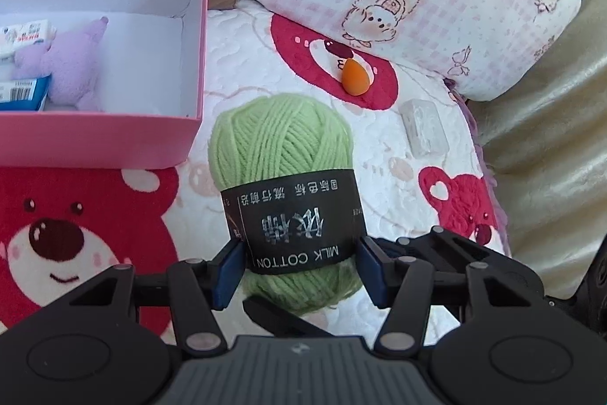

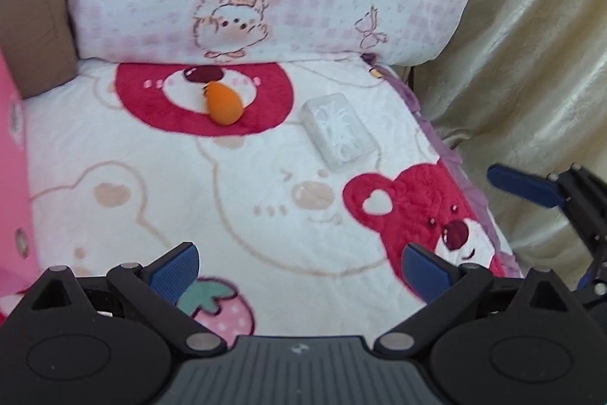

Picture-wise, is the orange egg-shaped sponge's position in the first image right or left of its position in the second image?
right
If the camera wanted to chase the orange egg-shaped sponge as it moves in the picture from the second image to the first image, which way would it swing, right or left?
right
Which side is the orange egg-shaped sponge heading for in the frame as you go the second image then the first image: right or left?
right
